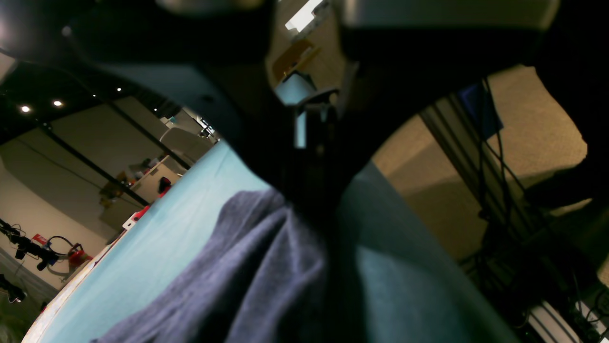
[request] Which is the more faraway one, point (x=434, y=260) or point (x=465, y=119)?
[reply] Point (x=465, y=119).
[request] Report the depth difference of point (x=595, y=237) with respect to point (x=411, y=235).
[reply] 48.3 cm.
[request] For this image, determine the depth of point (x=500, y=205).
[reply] 60.2 cm.
